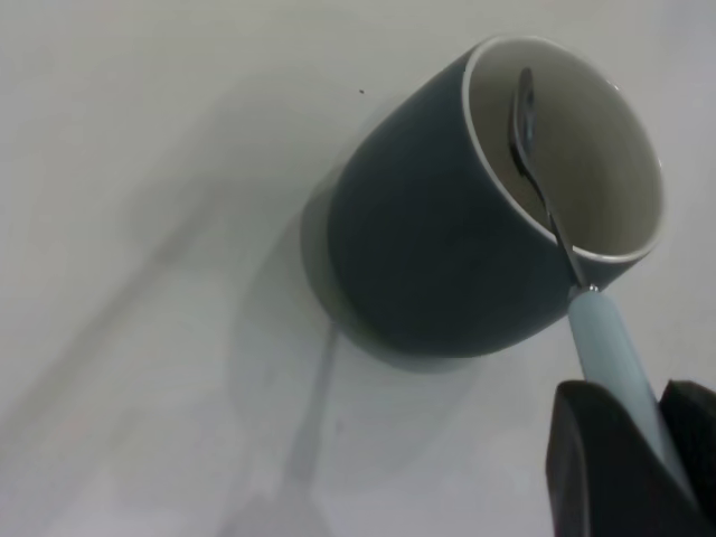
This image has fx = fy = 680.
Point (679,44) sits 45.7 centimetres from the camera.
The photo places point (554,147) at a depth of 23.6 centimetres.
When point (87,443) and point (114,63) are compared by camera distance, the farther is point (114,63).
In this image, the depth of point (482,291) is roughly 20.1 centimetres.
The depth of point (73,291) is 20.6 centimetres.
